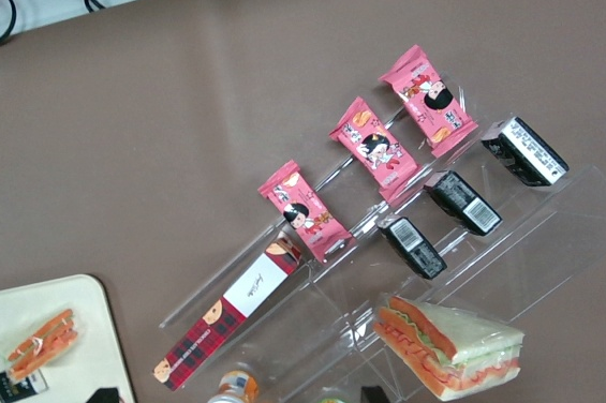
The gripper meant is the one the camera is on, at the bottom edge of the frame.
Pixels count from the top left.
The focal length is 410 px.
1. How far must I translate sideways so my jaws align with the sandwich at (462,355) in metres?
0.162m right
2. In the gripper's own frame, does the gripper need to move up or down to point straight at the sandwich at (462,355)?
down
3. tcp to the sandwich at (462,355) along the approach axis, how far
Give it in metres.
0.169m
